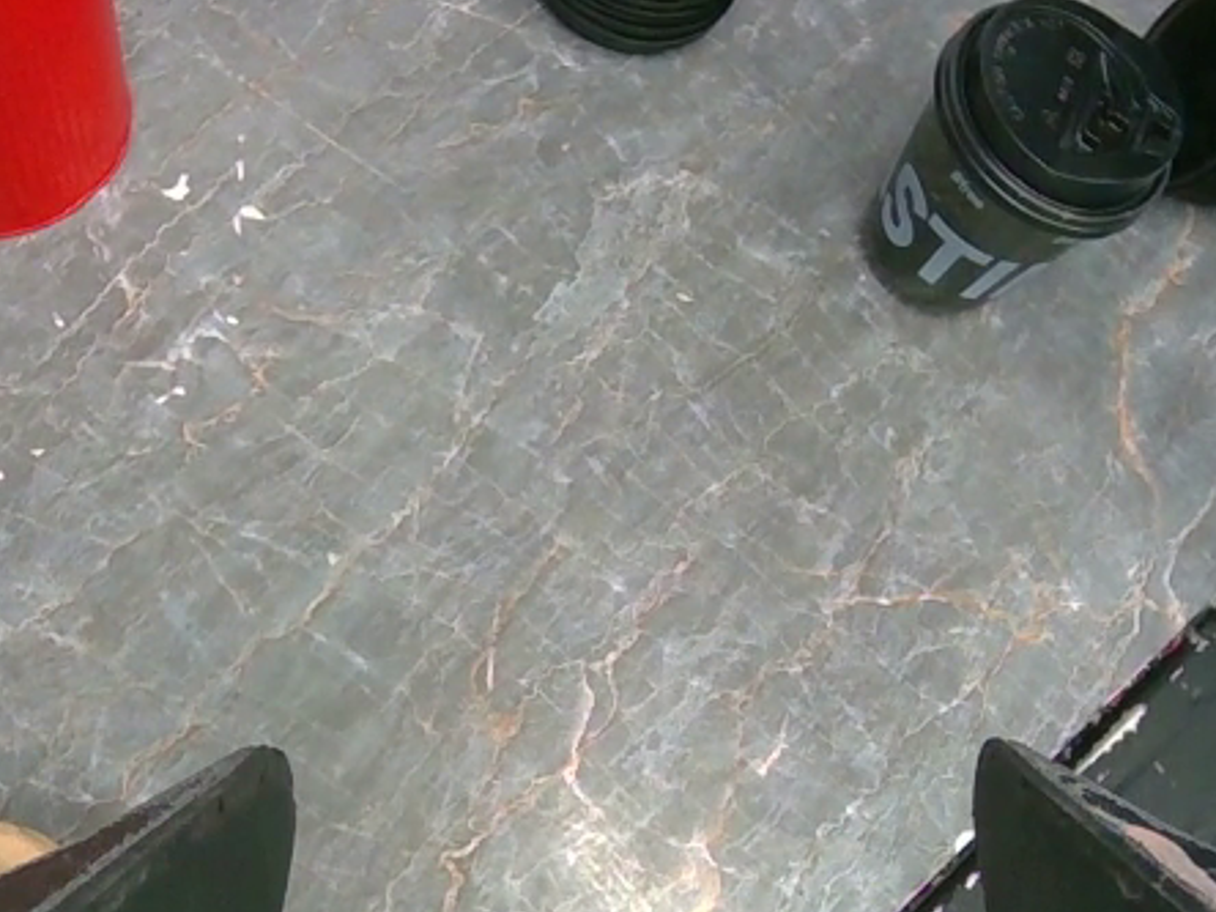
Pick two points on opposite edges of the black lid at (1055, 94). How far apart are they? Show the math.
Physical size ≈ 8.0 cm
Endpoints: (968, 45), (1171, 160)
Apparent size = sqrt((1171 - 968)^2 + (160 - 45)^2) = 233 px
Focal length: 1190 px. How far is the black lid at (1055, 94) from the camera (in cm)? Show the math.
Distance from the camera = focal length * physical size / apparent size = 1190 * 8.0 / 233 = 40.9 cm
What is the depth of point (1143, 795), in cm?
45.4
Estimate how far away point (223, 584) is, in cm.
37.5
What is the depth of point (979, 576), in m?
0.459
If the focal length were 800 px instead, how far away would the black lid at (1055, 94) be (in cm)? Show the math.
Distance from the camera = focal length * physical size / apparent size = 800 * 8.0 / 233 = 27.5 cm
